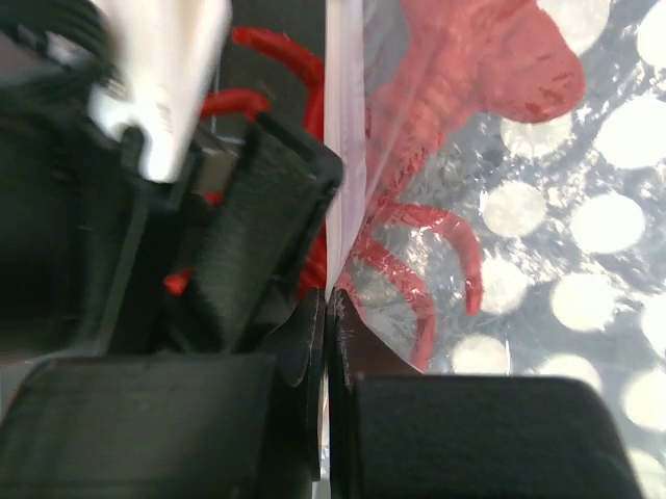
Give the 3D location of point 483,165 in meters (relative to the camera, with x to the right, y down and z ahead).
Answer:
(0.087, -0.049, 0.237)

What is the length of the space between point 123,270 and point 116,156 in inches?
0.94

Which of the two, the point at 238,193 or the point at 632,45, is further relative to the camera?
the point at 632,45

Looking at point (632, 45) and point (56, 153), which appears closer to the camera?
point (56, 153)

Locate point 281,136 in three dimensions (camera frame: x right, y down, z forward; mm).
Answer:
(-12, -26, 94)

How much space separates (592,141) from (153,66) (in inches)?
9.15

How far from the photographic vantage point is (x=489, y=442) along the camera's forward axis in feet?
0.10

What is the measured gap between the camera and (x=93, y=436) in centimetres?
3.0

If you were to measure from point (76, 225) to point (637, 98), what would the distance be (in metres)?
0.27

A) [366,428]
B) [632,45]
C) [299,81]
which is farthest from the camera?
[299,81]

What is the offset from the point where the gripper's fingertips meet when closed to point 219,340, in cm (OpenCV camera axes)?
(-2.8, 0.6, -4.2)

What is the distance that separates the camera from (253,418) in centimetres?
3.4

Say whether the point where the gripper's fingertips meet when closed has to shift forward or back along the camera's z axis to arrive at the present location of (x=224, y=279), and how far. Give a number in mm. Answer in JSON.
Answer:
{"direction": "back", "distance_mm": 45}

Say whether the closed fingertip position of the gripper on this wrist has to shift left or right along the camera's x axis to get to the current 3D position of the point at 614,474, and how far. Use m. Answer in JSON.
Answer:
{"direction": "right", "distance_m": 0.023}

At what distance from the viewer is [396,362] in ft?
0.27

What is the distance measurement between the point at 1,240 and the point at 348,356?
0.07 metres

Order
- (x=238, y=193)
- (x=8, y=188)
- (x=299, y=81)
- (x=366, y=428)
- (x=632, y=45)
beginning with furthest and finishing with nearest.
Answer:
(x=299, y=81) → (x=632, y=45) → (x=238, y=193) → (x=8, y=188) → (x=366, y=428)

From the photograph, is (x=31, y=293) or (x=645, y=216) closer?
(x=31, y=293)

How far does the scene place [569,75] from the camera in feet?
0.73

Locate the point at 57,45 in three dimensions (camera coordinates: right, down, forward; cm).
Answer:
(-5.6, -4.1, 8.2)

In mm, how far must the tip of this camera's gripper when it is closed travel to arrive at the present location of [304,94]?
173

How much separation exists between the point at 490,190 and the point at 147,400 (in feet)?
0.77

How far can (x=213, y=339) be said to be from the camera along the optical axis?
107 millimetres

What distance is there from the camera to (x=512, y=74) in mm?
229

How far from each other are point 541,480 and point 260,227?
8.2 centimetres

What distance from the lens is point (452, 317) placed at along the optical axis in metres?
0.24

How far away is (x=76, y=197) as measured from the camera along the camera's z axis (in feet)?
0.26
